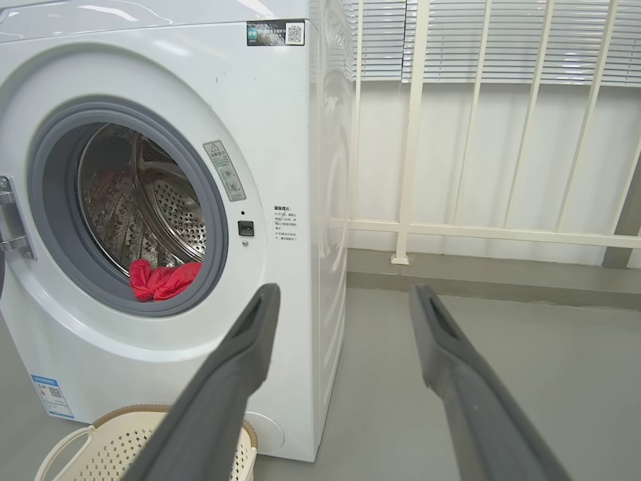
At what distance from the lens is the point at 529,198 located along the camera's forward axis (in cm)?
133.0

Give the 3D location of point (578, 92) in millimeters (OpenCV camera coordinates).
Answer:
(958, -552, 1193)

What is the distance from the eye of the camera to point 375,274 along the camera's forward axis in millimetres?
1313

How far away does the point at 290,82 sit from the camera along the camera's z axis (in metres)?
0.390

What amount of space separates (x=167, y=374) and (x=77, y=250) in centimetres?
27.1

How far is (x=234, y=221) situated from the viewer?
1.563ft

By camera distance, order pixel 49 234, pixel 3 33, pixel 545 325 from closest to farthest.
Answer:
pixel 3 33, pixel 49 234, pixel 545 325

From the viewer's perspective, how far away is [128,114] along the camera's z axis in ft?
1.500

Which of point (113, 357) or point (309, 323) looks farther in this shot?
point (113, 357)

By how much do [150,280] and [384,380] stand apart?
23.65 inches

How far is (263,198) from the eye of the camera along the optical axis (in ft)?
1.431

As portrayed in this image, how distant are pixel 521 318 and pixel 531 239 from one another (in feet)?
1.171

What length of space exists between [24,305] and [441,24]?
1482mm

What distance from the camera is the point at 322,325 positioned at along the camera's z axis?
1.813 feet

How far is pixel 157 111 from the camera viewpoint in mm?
449

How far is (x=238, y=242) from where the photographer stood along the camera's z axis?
485 millimetres

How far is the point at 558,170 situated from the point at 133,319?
152.0cm

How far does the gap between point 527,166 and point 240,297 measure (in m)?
1.299

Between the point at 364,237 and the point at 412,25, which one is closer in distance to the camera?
the point at 412,25

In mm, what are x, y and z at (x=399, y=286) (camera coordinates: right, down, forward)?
(316, 187, 1301)

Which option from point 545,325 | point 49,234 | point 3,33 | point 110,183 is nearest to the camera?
point 3,33

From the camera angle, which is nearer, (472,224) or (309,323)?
(309,323)

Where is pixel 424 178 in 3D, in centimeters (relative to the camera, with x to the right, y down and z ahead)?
(44.2, -26.4, 140.9)
